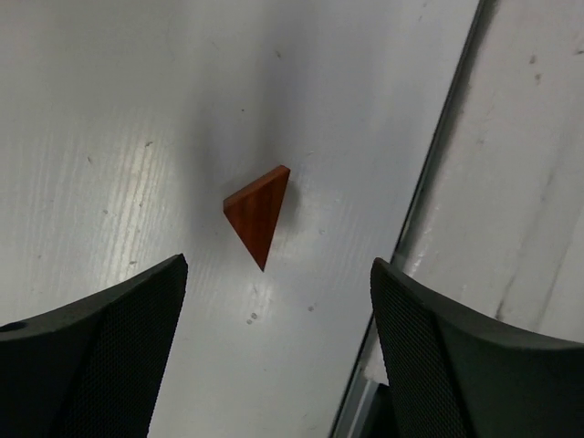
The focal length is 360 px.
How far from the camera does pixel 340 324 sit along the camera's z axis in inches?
9.91

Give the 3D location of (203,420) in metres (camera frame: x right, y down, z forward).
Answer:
(-0.062, 0.141, 0.251)

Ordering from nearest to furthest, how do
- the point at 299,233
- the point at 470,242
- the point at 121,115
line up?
the point at 121,115, the point at 299,233, the point at 470,242

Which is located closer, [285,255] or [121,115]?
[121,115]

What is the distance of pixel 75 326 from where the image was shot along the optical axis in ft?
0.255

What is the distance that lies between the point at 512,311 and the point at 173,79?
29.5 centimetres

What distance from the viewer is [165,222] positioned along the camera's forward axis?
0.211m

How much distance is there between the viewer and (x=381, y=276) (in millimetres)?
128

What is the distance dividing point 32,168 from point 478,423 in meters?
0.224

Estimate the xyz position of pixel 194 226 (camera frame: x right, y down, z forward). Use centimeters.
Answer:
(-5.8, 0.3, 21.5)

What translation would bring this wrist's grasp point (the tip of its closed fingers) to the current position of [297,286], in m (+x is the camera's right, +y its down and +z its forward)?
(0.011, 0.026, 0.088)

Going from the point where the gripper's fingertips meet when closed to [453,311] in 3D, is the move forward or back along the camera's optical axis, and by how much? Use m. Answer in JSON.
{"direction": "back", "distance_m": 0.059}

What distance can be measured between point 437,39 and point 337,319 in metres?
0.191

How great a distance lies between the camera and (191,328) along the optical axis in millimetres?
231

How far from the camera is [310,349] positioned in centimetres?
25.2

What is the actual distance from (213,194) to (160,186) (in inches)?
1.19

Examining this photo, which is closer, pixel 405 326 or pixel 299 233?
pixel 405 326

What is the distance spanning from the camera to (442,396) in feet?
0.252

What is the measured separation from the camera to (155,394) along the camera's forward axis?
0.120 metres

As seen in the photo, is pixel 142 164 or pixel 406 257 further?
pixel 406 257

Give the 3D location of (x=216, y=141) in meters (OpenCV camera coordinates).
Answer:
(-0.042, -0.045, 0.204)

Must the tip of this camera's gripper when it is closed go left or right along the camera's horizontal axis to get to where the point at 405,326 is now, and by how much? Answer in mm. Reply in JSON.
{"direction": "right", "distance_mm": 39}

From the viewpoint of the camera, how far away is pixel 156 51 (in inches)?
7.37

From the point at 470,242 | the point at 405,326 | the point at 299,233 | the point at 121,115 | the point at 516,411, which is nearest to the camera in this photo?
the point at 516,411

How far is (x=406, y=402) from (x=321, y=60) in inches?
6.98

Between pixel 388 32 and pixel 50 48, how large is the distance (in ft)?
0.596

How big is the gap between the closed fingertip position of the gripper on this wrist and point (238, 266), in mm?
82
